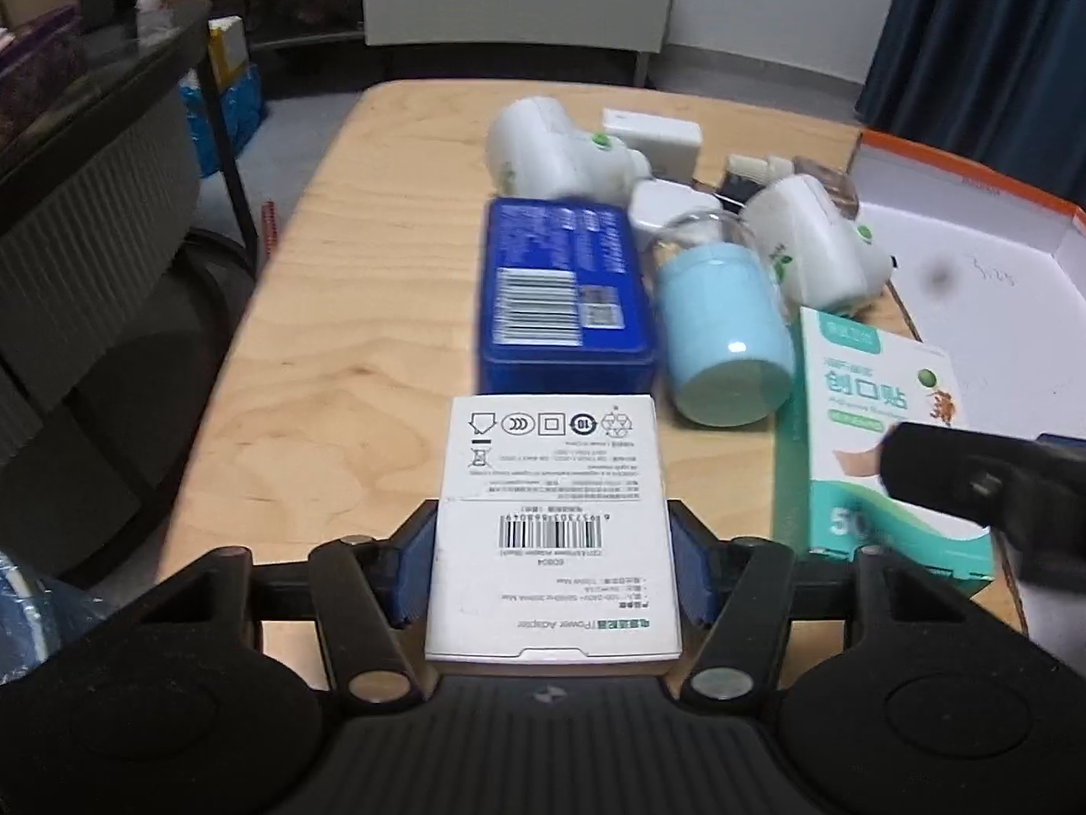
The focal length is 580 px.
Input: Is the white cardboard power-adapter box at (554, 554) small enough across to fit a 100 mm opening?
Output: yes
